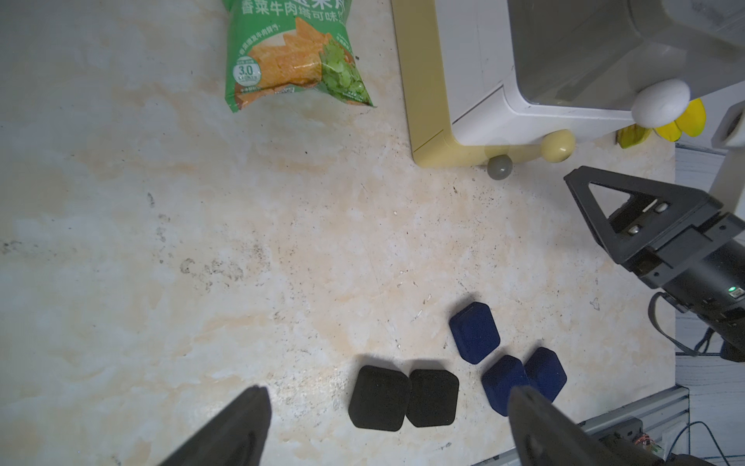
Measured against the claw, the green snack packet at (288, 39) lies left.
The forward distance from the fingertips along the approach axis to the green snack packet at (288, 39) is 19 centimeters.
